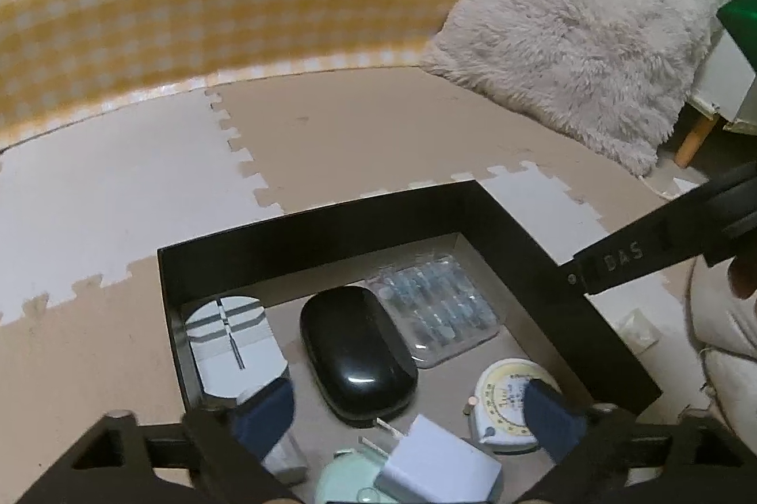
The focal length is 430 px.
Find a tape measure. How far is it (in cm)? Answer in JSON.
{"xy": [504, 404], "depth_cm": 22.3}
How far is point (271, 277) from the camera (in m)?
0.24
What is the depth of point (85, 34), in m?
0.30
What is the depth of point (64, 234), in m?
0.27
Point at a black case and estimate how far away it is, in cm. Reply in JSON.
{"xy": [354, 352], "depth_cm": 21.5}
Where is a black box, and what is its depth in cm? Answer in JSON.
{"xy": [513, 257], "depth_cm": 26.0}
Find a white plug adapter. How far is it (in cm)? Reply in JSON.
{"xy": [438, 466], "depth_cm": 17.4}
